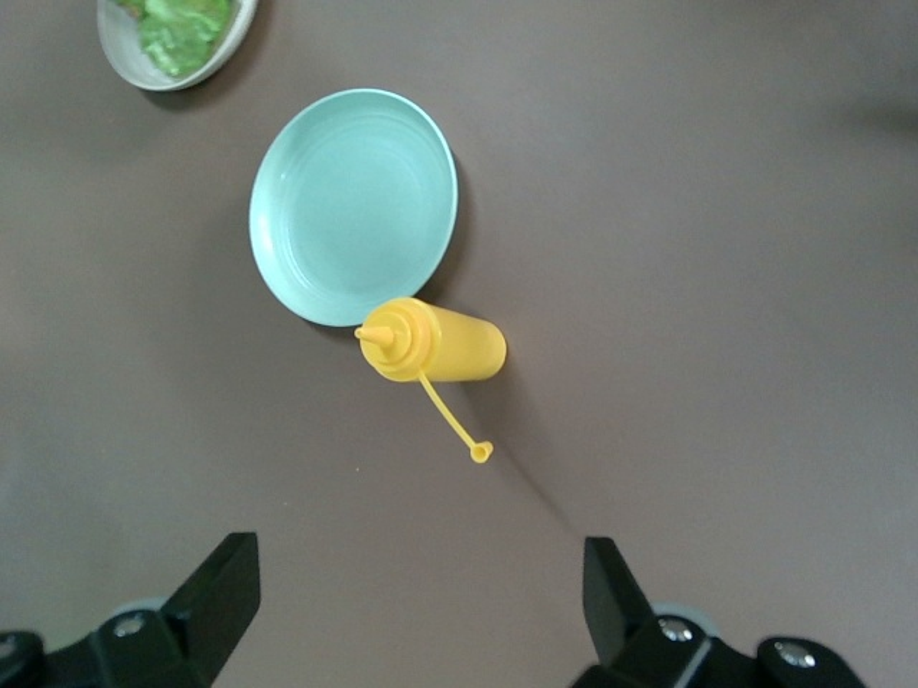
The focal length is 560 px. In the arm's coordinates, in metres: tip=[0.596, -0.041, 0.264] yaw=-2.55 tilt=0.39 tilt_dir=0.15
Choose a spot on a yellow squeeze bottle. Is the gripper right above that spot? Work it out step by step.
Yellow squeeze bottle: pixel (412, 340)
Going straight down, the gripper lands at: (568, 441)
Error right in the picture ~ -0.057 m
Error up in the picture ~ 0.069 m
Picture right, in the arm's axes = (cos(yaw), sin(yaw)) = (cos(-2.55), sin(-2.55)) = (-0.830, -0.558)
Picture up, in the arm's axes = (-sin(yaw), cos(yaw)) = (0.558, -0.830)
Move = error right * picture right + error up * picture up = -0.057 * (-0.830, -0.558) + 0.069 * (0.558, -0.830) = (0.086, -0.025) m
Target = tip + move = (0.596, -0.041) + (0.086, -0.025) = (0.682, -0.066) m
Length of the move = sqrt(0.086**2 + (-0.025)**2) = 0.090 m
Lined up (within 0.02 m)? 0.090 >= 0.02, so no
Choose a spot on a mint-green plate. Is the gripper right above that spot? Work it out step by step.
Mint-green plate: pixel (355, 194)
Going straight down, the gripper lands at: (568, 441)
Error right in the picture ~ -0.180 m
Error up in the picture ~ 0.208 m
Picture right, in the arm's axes = (cos(yaw), sin(yaw)) = (cos(-2.55), sin(-2.55)) = (-0.830, -0.558)
Picture up, in the arm's axes = (-sin(yaw), cos(yaw)) = (0.558, -0.830)
Move = error right * picture right + error up * picture up = -0.180 * (-0.830, -0.558) + 0.208 * (0.558, -0.830) = (0.265, -0.072) m
Target = tip + move = (0.596, -0.041) + (0.265, -0.072) = (0.861, -0.113) m
Length of the move = sqrt(0.265**2 + (-0.072)**2) = 0.275 m
Lined up (within 0.02 m)? 0.275 >= 0.02, so no
